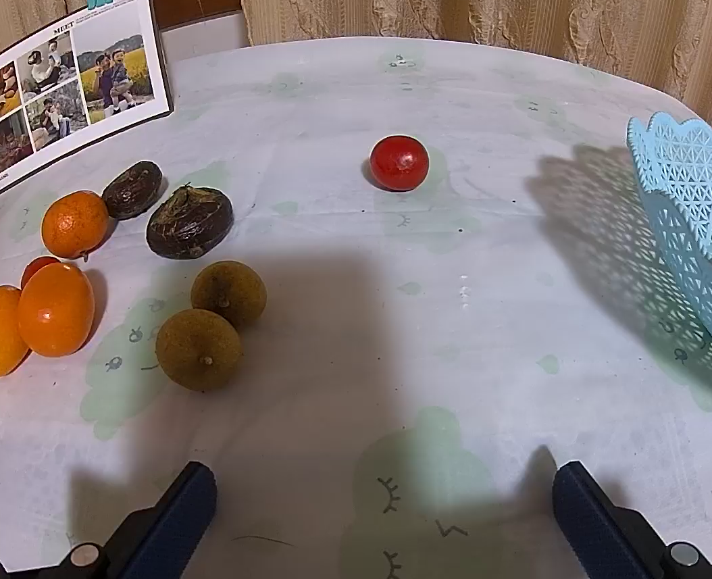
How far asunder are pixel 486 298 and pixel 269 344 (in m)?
0.08

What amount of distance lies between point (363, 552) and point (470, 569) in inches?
1.13

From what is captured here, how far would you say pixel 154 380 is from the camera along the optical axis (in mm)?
135

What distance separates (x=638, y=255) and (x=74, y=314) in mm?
251

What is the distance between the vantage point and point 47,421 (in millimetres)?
124

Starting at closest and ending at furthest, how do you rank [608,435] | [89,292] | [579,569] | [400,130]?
[579,569] → [608,435] → [89,292] → [400,130]

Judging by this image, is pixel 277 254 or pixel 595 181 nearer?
pixel 277 254

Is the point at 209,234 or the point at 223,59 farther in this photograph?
the point at 223,59

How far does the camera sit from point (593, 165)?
231 millimetres

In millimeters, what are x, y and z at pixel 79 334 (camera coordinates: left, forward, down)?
(112, 140, 13)

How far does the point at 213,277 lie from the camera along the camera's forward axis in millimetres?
139

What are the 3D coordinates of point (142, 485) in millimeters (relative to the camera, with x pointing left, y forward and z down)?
(68, 107, 58)

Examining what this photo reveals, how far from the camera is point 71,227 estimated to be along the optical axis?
0.18 m

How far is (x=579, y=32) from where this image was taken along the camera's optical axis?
18.57 inches

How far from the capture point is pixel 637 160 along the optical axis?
0.13m

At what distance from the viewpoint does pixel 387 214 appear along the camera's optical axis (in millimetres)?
192

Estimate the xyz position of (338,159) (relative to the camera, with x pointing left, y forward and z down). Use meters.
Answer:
(0.011, 0.235, -0.076)

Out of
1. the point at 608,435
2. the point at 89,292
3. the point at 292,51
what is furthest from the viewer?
the point at 292,51

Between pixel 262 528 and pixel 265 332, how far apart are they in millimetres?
70

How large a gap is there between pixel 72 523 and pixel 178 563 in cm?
5.9

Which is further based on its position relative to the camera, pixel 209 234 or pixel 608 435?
pixel 209 234

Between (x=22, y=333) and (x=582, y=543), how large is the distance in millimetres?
207

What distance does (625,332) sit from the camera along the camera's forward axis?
0.14m
